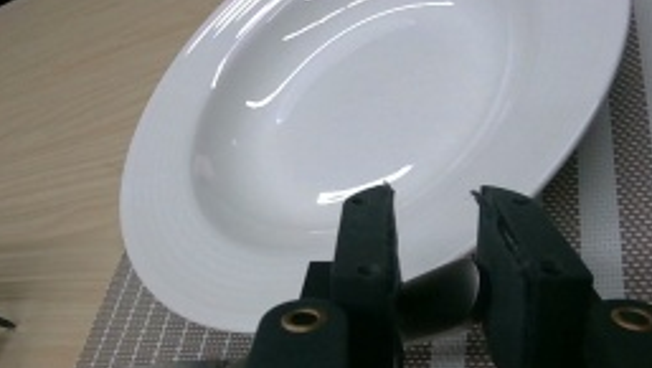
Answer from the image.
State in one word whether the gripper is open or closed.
Open
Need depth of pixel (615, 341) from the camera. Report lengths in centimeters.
approx. 6.2 cm
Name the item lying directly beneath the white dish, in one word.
Placemat
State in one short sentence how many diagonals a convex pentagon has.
A convex pentagon has five diagonals.
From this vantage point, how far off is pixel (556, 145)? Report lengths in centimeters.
approx. 14.0 cm
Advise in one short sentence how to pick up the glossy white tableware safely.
Grip it gently but firmly by the rim and keep it level, since it may be slippery and breakable.
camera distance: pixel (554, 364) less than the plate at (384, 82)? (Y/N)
Y
